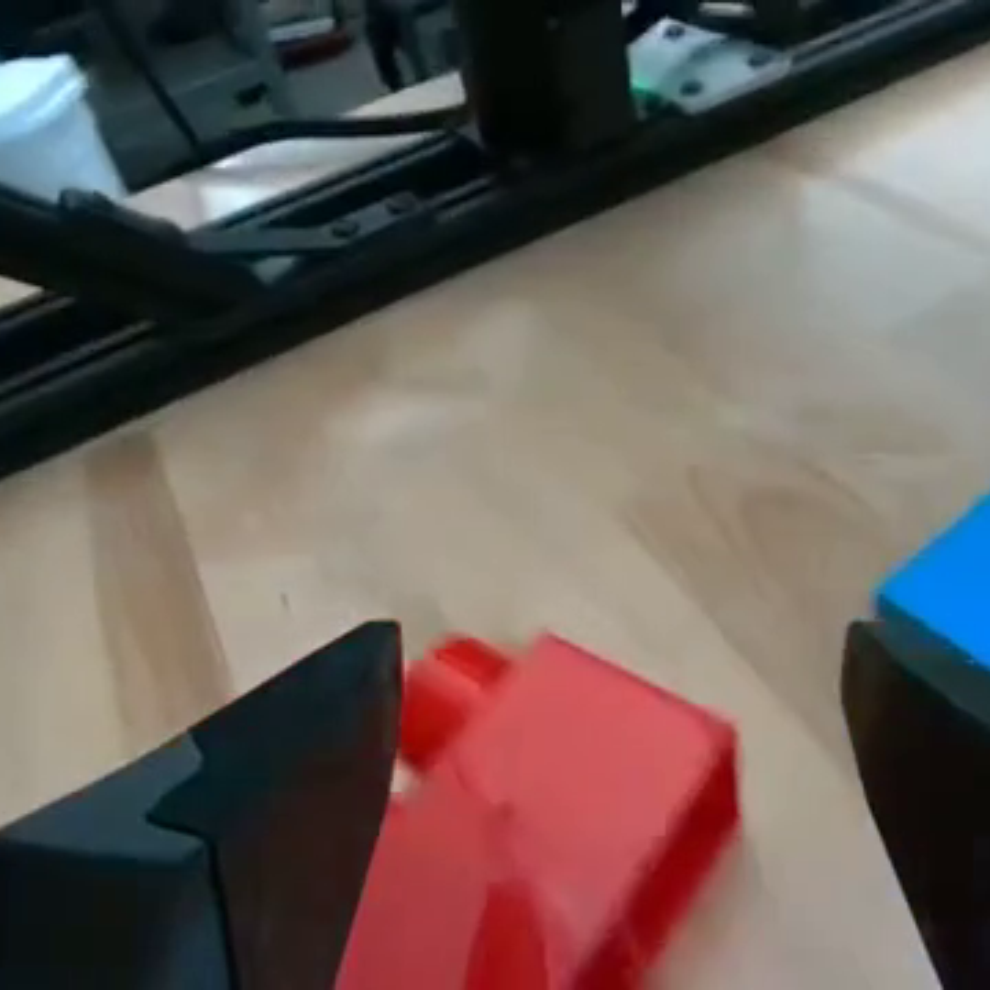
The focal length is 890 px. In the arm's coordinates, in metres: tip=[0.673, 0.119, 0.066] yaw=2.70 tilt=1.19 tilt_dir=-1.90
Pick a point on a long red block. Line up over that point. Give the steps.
Long red block: pixel (548, 809)
Where the gripper would land: (666, 783)
Gap right in the picture ≈ -0.018 m
Gap up in the picture ≈ -0.003 m
Picture right, in the arm's axes = (cos(yaw), sin(yaw)) = (cos(2.70), sin(2.70)) = (-0.904, 0.427)
Picture up, in the arm's axes = (-sin(yaw), cos(yaw)) = (-0.427, -0.904)
Move = gap right × picture right + gap up × picture up = -0.018 × (-0.904, 0.427) + (-0.003) × (-0.427, -0.904) = (0.018, -0.005) m
New position = tip + move = (0.673, 0.119) + (0.018, -0.005) = (0.691, 0.114) m
Length of the move = √(0.018² + (-0.005)²) = 0.019 m
Lined up already (within 0.02 m)? 0.019 < 0.02, so yes
